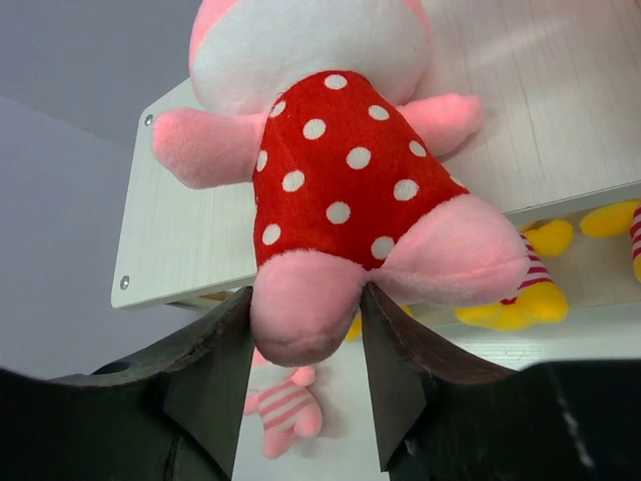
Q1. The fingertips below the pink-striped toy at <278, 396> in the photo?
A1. No.

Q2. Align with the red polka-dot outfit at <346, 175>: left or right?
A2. From what I can see, right.

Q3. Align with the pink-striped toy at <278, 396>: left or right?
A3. From what I can see, left.

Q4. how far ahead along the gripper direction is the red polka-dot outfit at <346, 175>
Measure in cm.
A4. I'd say 2.2 cm.

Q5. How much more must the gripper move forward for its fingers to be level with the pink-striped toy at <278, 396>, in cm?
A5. 10.9 cm along the approach axis.

